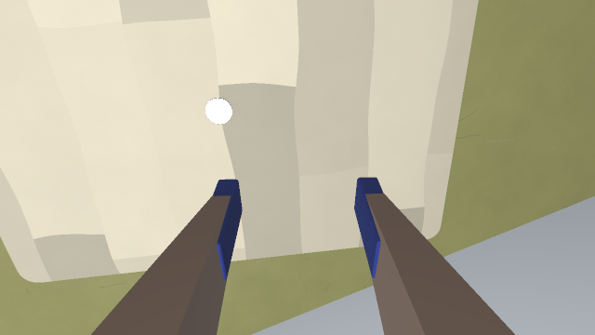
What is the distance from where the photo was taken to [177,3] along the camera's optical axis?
7.85 inches

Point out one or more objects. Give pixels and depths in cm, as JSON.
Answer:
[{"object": "coin", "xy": [218, 111], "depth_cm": 22.7}]

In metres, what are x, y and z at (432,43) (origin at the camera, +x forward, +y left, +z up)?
(0.229, -0.099, 0.091)

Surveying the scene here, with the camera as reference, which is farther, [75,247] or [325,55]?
[75,247]

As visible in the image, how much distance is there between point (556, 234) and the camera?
2.000 feet

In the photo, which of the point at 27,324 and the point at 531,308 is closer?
the point at 27,324

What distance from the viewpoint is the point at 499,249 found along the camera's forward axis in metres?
0.629

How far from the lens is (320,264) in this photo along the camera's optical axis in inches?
11.67

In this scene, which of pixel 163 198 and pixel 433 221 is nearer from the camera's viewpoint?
pixel 163 198

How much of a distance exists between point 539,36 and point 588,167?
14.2 centimetres

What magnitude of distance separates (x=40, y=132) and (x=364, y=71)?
0.236 meters

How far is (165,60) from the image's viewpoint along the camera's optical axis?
8.33 inches

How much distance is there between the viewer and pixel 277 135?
24.1 centimetres

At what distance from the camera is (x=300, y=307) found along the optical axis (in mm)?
315

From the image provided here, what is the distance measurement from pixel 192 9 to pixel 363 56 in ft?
0.396

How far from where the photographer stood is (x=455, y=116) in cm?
25.3

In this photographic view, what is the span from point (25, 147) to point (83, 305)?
0.151 m

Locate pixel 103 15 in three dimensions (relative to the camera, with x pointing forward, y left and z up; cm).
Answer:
(19.7, 12.3, 9.6)
